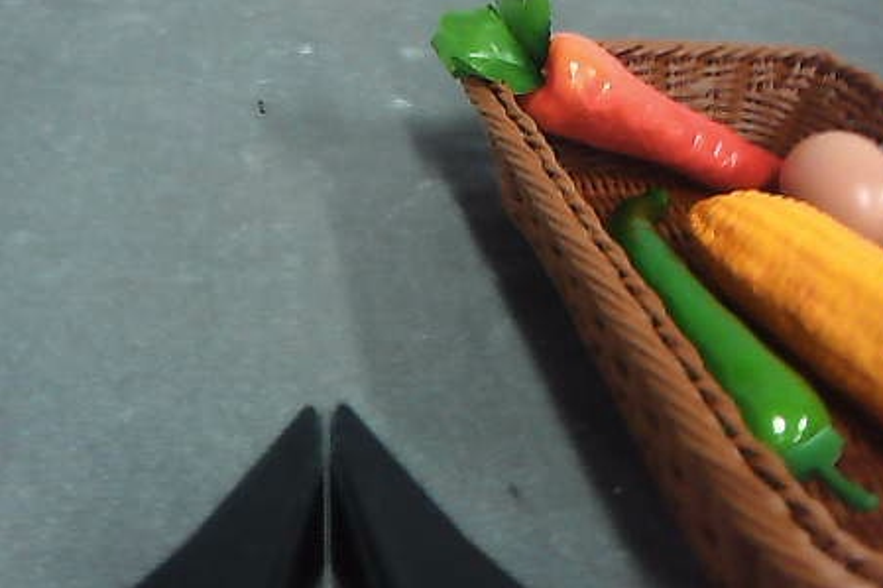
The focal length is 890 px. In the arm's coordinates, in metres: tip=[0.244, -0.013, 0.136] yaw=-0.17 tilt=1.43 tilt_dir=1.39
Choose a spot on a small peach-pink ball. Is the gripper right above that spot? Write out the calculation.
Small peach-pink ball: at (848, 179)
Where the gripper would land: below the image
Offset right in the image: about 0.209 m
Offset up in the image: about 0.226 m
Image right, in the arm's axes = (cos(yaw), sin(yaw)) = (cos(-0.17), sin(-0.17)) = (0.986, -0.169)
Image up, in the arm's axes = (-sin(yaw), cos(yaw)) = (0.169, 0.986)
Move = offset right * image right + offset up * image up = 0.209 * (0.986, -0.169) + 0.226 * (0.169, 0.986) = (0.244, 0.188) m
Goal = tip + move = (0.244, -0.013) + (0.244, 0.188) = (0.488, 0.175) m
Length of the move = sqrt(0.244^2 + 0.188^2) = 0.308 m
Lined up (within 0.02 m)? 0.308 >= 0.02, so no
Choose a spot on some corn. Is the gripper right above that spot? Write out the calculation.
Corn: at (836, 292)
Where the gripper would land: below the image
Offset right in the image: about 0.165 m
Offset up in the image: about 0.146 m
Image right, in the arm's axes = (cos(yaw), sin(yaw)) = (cos(-0.17), sin(-0.17)) = (0.986, -0.169)
Image up, in the arm's axes = (-sin(yaw), cos(yaw)) = (0.169, 0.986)
Move = offset right * image right + offset up * image up = 0.165 * (0.986, -0.169) + 0.146 * (0.169, 0.986) = (0.187, 0.116) m
Goal = tip + move = (0.244, -0.013) + (0.187, 0.116) = (0.431, 0.103) m
Length of the move = sqrt(0.187^2 + 0.116^2) = 0.220 m
Lined up (within 0.02 m)? 0.220 >= 0.02, so no
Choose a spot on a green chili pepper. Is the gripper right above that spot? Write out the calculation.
Green chili pepper: at (728, 345)
Where the gripper would land: below the image
Offset right in the image: about 0.124 m
Offset up in the image: about 0.125 m
Image right, in the arm's axes = (cos(yaw), sin(yaw)) = (cos(-0.17), sin(-0.17)) = (0.986, -0.169)
Image up, in the arm's axes = (-sin(yaw), cos(yaw)) = (0.169, 0.986)
Move = offset right * image right + offset up * image up = 0.124 * (0.986, -0.169) + 0.125 * (0.169, 0.986) = (0.143, 0.102) m
Goal = tip + move = (0.244, -0.013) + (0.143, 0.102) = (0.387, 0.089) m
Length of the move = sqrt(0.143^2 + 0.102^2) = 0.176 m
Lined up (within 0.02 m)? 0.176 >= 0.02, so no
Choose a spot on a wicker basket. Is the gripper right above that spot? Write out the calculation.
Wicker basket: at (667, 372)
Where the gripper would land: below the image
Offset right in the image: about 0.088 m
Offset up in the image: about 0.086 m
Image right, in the arm's axes = (cos(yaw), sin(yaw)) = (cos(-0.17), sin(-0.17)) = (0.986, -0.169)
Image up, in the arm's axes = (-sin(yaw), cos(yaw)) = (0.169, 0.986)
Move = offset right * image right + offset up * image up = 0.088 * (0.986, -0.169) + 0.086 * (0.169, 0.986) = (0.101, 0.070) m
Goal = tip + move = (0.244, -0.013) + (0.101, 0.070) = (0.345, 0.057) m
Length of the move = sqrt(0.101^2 + 0.070^2) = 0.123 m
Lined up (within 0.02 m)? 0.123 >= 0.02, so no
